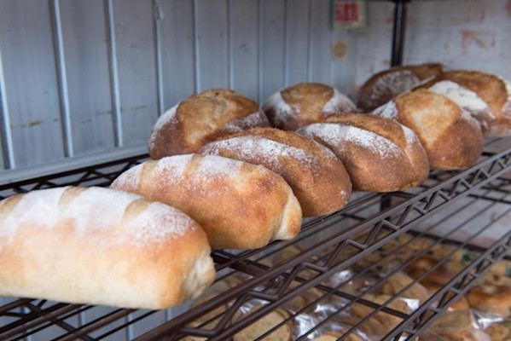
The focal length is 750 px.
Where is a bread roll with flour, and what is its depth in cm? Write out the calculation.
Position in the image: (221, 197)
Edge pixels: (125, 171), (299, 221)
Size in the image = sqrt((299 - 125)**2 + (221 - 171)**2) = 181 px
Physical size ~ 21.0 cm
Distance = focal length * physical size / size in the image = 750 * 21.0 / 181 = 87.0 cm
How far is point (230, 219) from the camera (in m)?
0.859
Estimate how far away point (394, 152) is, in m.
1.067
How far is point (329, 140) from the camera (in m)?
1.076
